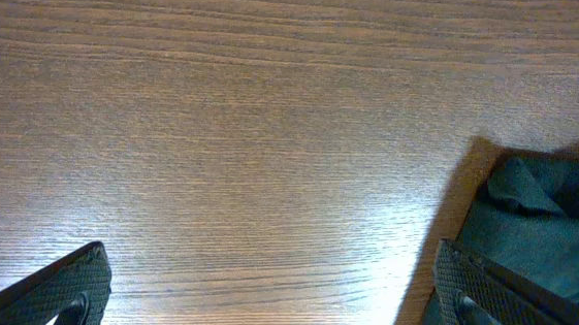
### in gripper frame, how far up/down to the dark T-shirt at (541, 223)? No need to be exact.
8 centimeters down.

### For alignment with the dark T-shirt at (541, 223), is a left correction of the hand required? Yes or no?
no

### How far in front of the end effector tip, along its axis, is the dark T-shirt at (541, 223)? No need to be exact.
11 centimeters forward.

